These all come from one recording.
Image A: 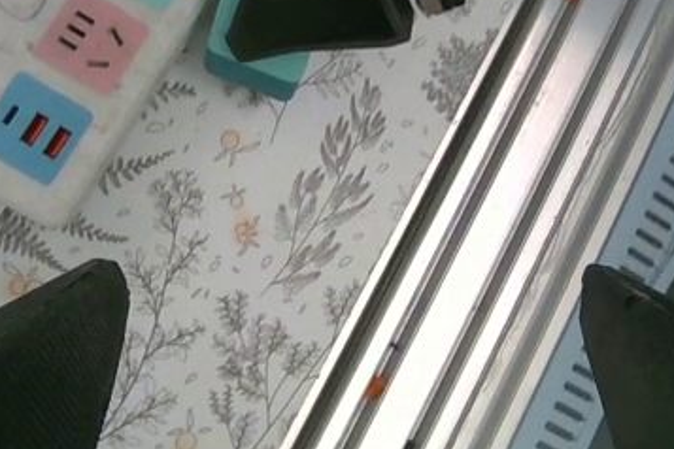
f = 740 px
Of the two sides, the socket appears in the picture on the left.
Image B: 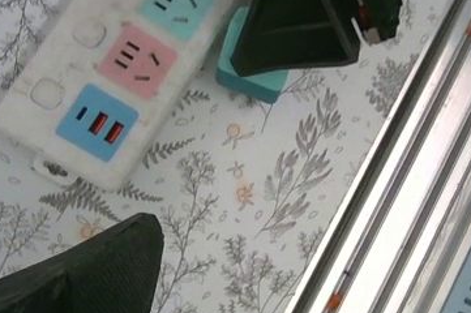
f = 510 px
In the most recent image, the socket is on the left.
